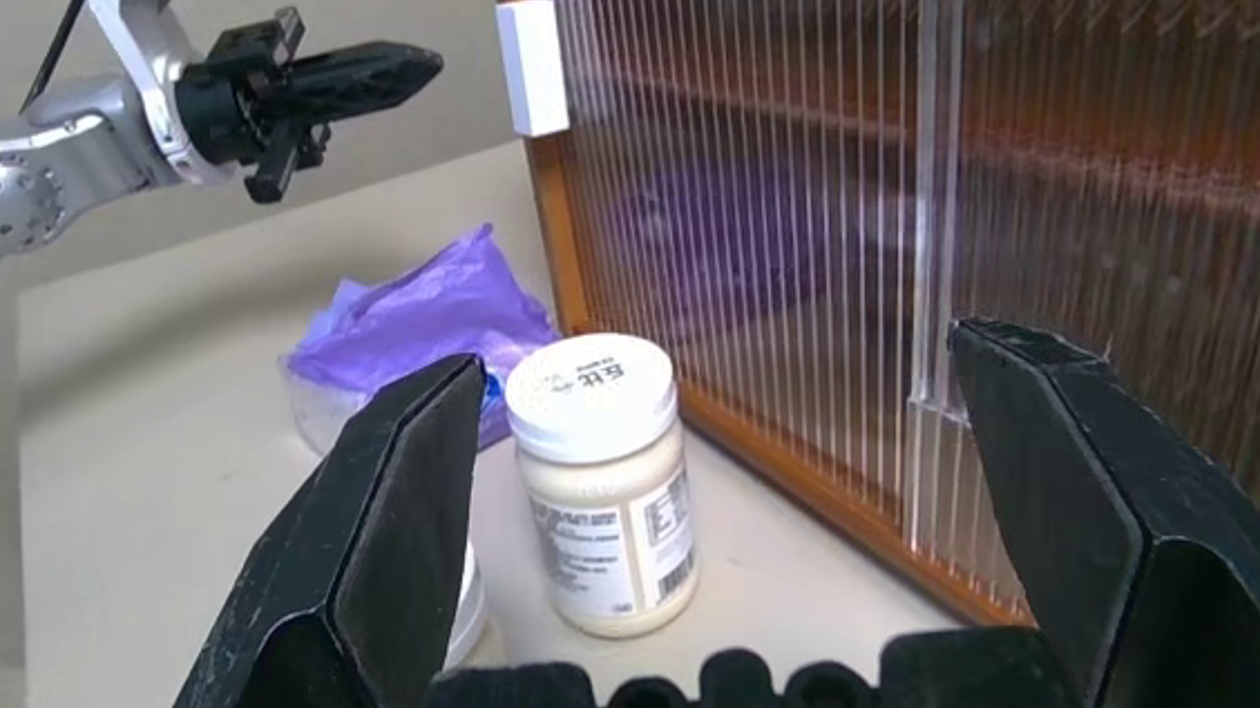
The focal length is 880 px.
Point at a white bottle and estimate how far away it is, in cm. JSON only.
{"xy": [590, 403], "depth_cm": 25.4}
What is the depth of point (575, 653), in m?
0.276
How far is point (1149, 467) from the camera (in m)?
0.071
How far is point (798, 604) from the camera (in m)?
0.289
